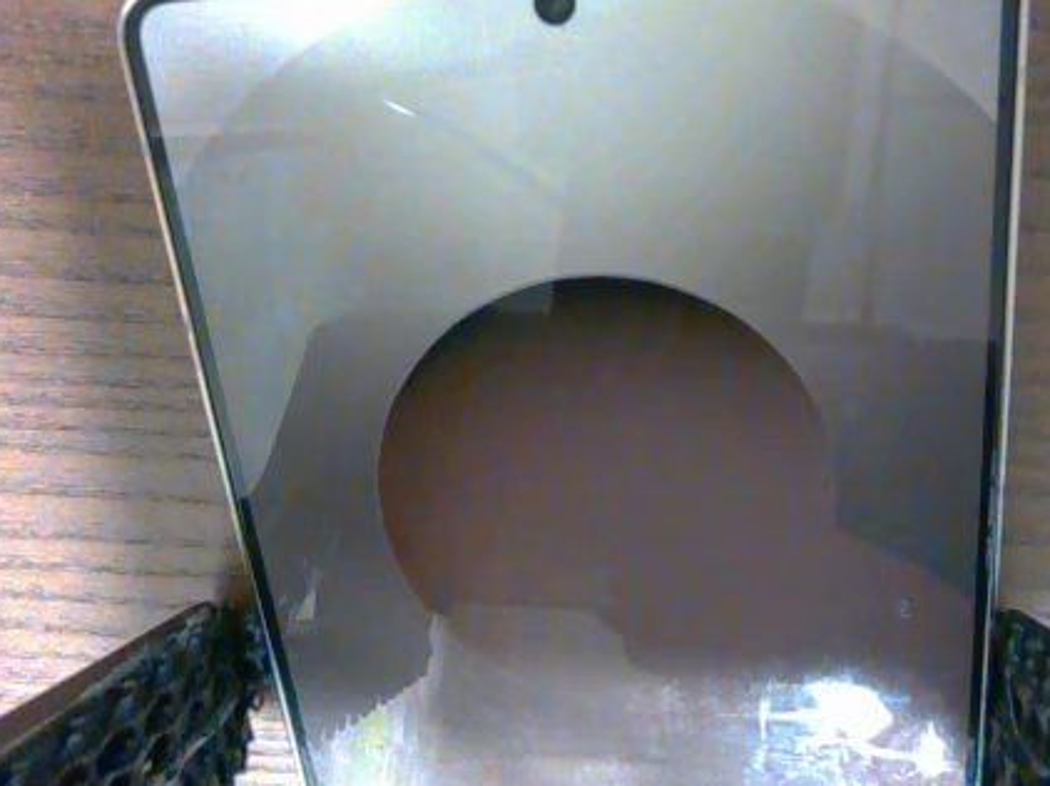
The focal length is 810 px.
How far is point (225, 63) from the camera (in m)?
0.070
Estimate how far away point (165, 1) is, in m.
0.072
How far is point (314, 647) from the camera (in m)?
0.088
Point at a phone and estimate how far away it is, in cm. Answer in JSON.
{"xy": [585, 177], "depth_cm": 7.2}
